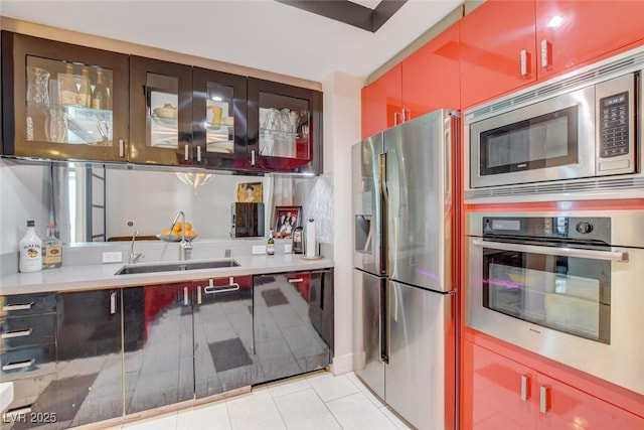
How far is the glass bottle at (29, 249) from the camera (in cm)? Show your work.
Edge pixels: (30, 220), (30, 272)
Real size ≈ 33.5 cm
Apparent size = 272 − 220 = 52 px
Focal length ≈ 290 px
Distance from the camera = focal length × real size / apparent size = 290 × 33.5 / 52 = 186.8 cm
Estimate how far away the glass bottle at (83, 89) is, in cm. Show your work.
Edge pixels: (84, 67), (85, 106)
Real size ≈ 26.0 cm
Apparent size = √((85 − 84)² + (106 − 67)²) = 39 px
Distance from the camera = focal length × real size / apparent size = 290 × 26.0 / 39 = 193.3 cm
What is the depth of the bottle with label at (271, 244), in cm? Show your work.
Edge pixels: (270, 230), (270, 255)
Real size ≈ 22.9 cm
Apparent size = 255 − 230 = 25 px
Distance from the camera = focal length × real size / apparent size = 290 × 22.9 / 25 = 265.6 cm
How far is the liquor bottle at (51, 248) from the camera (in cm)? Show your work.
Edge pixels: (52, 222), (52, 268)
Real size ≈ 31.8 cm
Apparent size = 268 − 222 = 46 px
Distance from the camera = focal length × real size / apparent size = 290 × 31.8 / 46 = 200.5 cm
